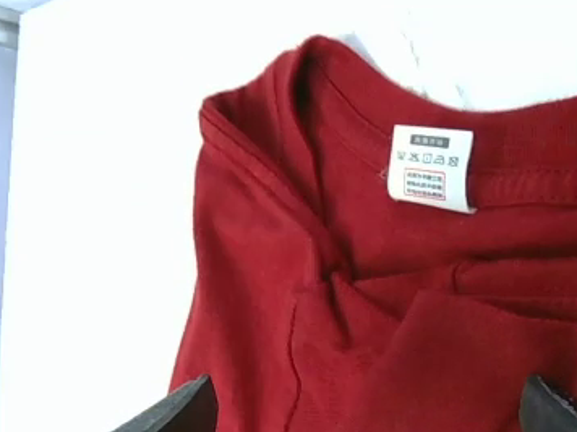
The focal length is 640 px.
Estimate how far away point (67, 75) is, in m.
0.43
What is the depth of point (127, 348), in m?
0.34
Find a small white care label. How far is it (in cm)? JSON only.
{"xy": [433, 167], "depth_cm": 17.1}
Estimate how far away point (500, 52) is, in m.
0.16
